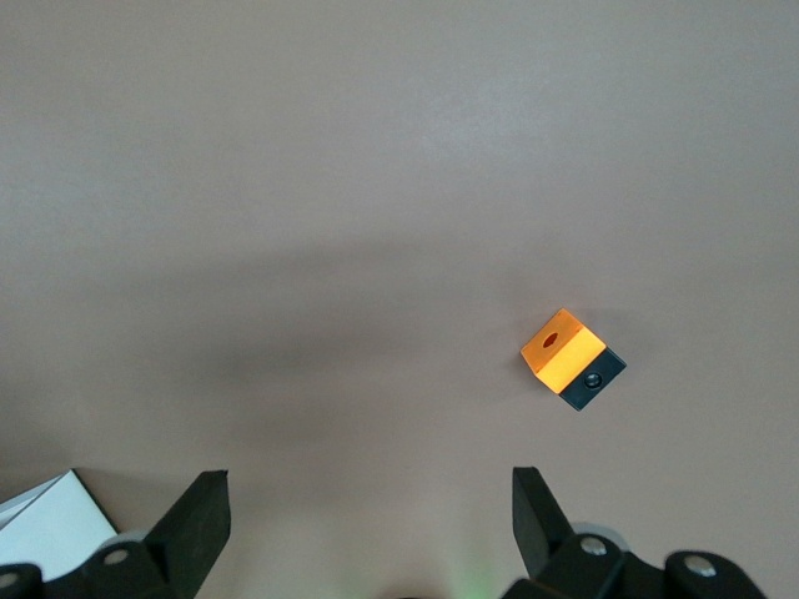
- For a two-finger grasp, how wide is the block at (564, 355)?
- 9.0 centimeters
